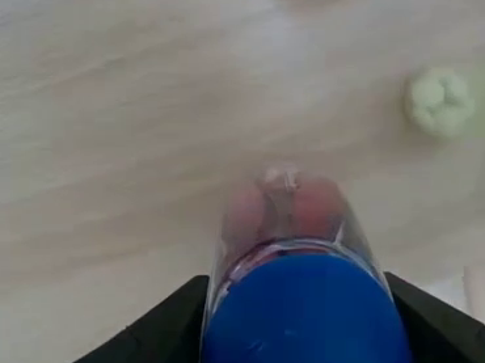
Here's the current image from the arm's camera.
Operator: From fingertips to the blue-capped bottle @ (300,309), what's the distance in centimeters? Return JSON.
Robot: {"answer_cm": 3.8}
